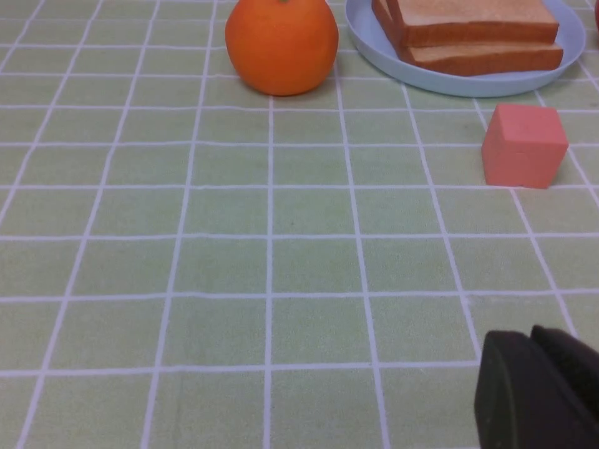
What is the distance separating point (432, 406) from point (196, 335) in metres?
0.110

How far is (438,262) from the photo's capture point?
0.296 m

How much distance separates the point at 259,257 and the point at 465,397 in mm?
121

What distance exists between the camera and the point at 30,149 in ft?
1.152

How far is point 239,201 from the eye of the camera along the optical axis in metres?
0.324

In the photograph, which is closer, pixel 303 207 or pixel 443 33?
pixel 303 207

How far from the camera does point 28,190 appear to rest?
0.326 meters

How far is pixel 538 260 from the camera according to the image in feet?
0.980

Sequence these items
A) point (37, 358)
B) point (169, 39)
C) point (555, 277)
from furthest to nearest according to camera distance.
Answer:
point (169, 39), point (555, 277), point (37, 358)

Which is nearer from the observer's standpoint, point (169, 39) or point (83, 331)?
point (83, 331)

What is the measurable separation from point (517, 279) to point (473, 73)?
0.190 meters

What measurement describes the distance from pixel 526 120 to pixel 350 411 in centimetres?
19.8

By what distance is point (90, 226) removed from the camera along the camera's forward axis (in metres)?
0.308

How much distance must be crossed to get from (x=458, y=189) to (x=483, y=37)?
14.3 cm

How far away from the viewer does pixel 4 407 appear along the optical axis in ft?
0.775

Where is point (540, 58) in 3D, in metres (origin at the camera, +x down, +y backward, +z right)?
(-0.123, -0.418, 0.179)

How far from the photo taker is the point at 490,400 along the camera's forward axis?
10.9 cm

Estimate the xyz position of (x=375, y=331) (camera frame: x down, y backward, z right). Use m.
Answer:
(0.051, -0.265, 0.036)

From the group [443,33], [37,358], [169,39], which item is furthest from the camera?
[169,39]

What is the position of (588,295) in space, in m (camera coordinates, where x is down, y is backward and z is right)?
(0.036, -0.283, 0.146)

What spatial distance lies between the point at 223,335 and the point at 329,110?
19.1cm

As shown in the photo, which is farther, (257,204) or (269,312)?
(257,204)

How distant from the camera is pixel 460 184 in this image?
339 millimetres
